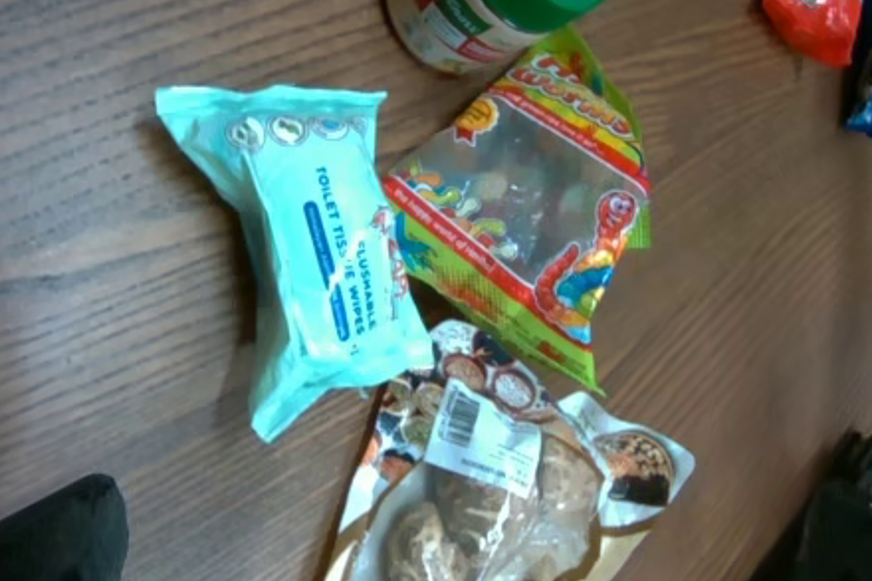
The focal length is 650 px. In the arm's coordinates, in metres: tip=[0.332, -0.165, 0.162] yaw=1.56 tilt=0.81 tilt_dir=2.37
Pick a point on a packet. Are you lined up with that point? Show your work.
Packet: at (276, 141)
Going straight down, the gripper lands at: (175, 411)
Offset right in the picture ≈ 0.019 m
Offset up in the picture ≈ 0.093 m
Picture right, in the arm's axes = (cos(yaw), sin(yaw)) = (cos(1.56), sin(1.56)) = (0.011, 1.000)
Picture up, in the arm's axes = (-sin(yaw), cos(yaw)) = (-1.000, 0.011)
Move = offset right · picture right + offset up · picture up = 0.019 · (0.011, 1.000) + 0.093 · (-1.000, 0.011) = (-0.093, 0.020) m
Goal = tip + move = (0.332, -0.165) + (-0.093, 0.020) = (0.239, -0.145) m
Distance to move = √((-0.093)² + 0.020²) = 0.095 m
Lined up (within 0.02 m)? 0.095 ≥ 0.02, so no
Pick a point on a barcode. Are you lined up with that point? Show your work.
Barcode: at (464, 409)
Going straight down, the gripper lands at: (175, 411)
Offset right in the picture ≈ 0.114 m
Offset up in the picture ≈ -0.003 m
Picture right, in the arm's axes = (cos(yaw), sin(yaw)) = (cos(1.56), sin(1.56)) = (0.011, 1.000)
Picture up, in the arm's axes = (-sin(yaw), cos(yaw)) = (-1.000, 0.011)
Move = offset right · picture right + offset up · picture up = 0.114 · (0.011, 1.000) + (-0.003) · (-1.000, 0.011) = (0.004, 0.114) m
Goal = tip + move = (0.332, -0.165) + (0.004, 0.114) = (0.336, -0.051) m
Distance to move = √(0.004² + 0.114²) = 0.114 m
Lined up (within 0.02 m)? 0.114 ≥ 0.02, so no
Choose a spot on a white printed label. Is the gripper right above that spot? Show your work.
White printed label: at (482, 445)
Going straight down, the gripper lands at: (175, 411)
Offset right in the picture ≈ 0.117 m
Offset up in the picture ≈ -0.018 m
Picture right, in the arm's axes = (cos(yaw), sin(yaw)) = (cos(1.56), sin(1.56)) = (0.011, 1.000)
Picture up, in the arm's axes = (-sin(yaw), cos(yaw)) = (-1.000, 0.011)
Move = offset right · picture right + offset up · picture up = 0.117 · (0.011, 1.000) + (-0.018) · (-1.000, 0.011) = (0.019, 0.117) m
Goal = tip + move = (0.332, -0.165) + (0.019, 0.117) = (0.351, -0.048) m
Distance to move = √(0.019² + 0.117²) = 0.119 m
Lined up (within 0.02 m)? 0.119 ≥ 0.02, so no
